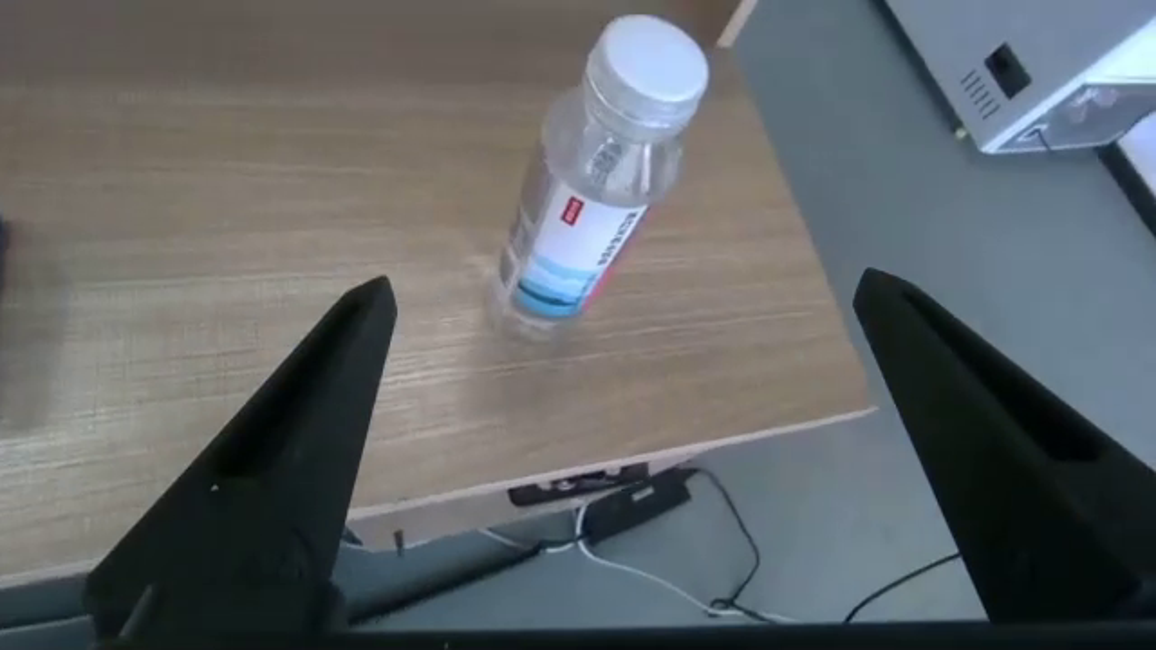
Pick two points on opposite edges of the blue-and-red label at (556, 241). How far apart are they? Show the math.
Real size: about 4.5 cm
Endpoints: (519, 218), (604, 270)
Size in the image = sqrt((604 - 519)^2 + (270 - 218)^2) = 100 px
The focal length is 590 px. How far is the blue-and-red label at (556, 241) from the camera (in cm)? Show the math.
Distance = focal length * real size / size in the image = 590 * 4.5 / 100 = 26.6 cm
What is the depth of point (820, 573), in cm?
116.3
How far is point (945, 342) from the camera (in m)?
0.095
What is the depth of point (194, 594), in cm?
6.0
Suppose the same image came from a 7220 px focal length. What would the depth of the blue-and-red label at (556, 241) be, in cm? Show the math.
Distance = focal length * real size / size in the image = 7220 * 4.5 / 100 = 324.9 cm
